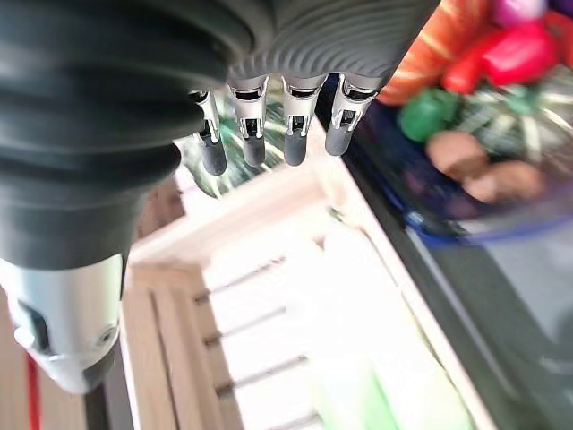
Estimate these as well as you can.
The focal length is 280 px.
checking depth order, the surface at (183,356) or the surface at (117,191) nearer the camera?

surface at (117,191)

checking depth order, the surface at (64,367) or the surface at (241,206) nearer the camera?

surface at (64,367)

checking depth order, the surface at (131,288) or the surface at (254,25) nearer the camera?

surface at (254,25)

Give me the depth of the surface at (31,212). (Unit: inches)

2.4

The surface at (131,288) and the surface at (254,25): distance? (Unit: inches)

18.7

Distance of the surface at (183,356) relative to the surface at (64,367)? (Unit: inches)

18.3

